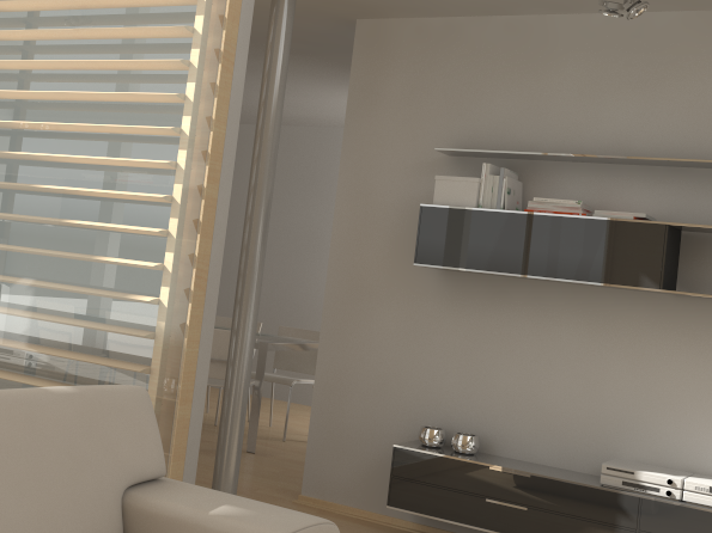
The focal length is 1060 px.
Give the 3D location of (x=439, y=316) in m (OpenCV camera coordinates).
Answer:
(0.43, 0.26, 5.58)

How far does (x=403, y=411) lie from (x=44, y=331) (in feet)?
7.48

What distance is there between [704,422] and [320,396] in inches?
78.2

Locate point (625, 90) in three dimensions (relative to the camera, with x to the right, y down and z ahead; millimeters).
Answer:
(1305, -860, 5208)

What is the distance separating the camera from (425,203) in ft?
18.5

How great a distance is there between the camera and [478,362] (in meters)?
5.46

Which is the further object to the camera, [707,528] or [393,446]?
[393,446]

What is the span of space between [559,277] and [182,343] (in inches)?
69.2

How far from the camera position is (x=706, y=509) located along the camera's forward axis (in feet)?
15.2

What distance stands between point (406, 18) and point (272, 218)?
4.99 metres

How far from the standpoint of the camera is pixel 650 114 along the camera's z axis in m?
5.15

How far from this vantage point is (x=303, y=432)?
8.50m

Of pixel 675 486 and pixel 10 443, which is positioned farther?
pixel 675 486

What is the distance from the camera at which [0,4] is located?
3548 mm

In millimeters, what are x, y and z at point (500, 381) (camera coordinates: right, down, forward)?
(719, 573, 5402)

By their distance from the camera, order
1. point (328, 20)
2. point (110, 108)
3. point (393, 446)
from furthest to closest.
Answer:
point (328, 20), point (393, 446), point (110, 108)

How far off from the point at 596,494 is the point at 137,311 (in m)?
2.19

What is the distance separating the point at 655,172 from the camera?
5.12m

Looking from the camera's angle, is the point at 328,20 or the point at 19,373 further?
the point at 328,20

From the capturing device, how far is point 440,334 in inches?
219

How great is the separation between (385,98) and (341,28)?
65 cm

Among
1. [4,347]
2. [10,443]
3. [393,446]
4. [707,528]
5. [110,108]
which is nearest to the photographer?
[10,443]

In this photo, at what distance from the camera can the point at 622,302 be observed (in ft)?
16.9
